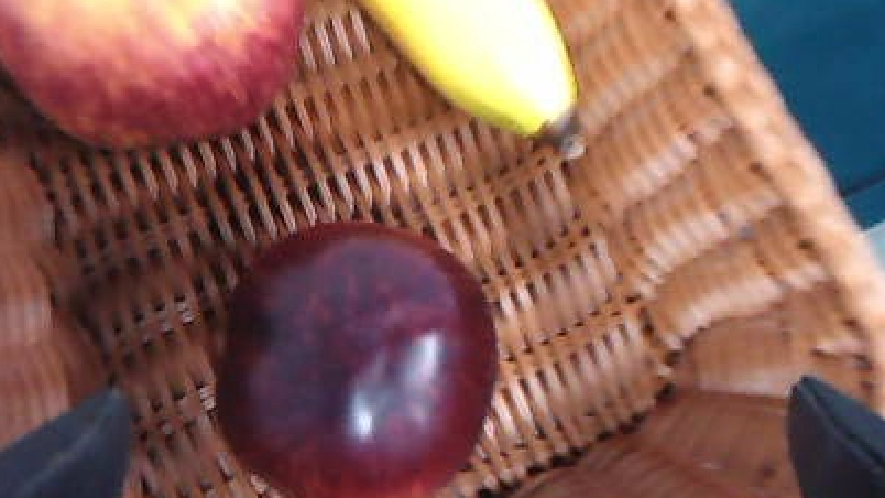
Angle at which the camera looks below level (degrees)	76°
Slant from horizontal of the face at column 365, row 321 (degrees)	11°
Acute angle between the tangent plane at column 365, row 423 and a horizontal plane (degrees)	21°
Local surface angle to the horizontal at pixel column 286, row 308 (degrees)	33°
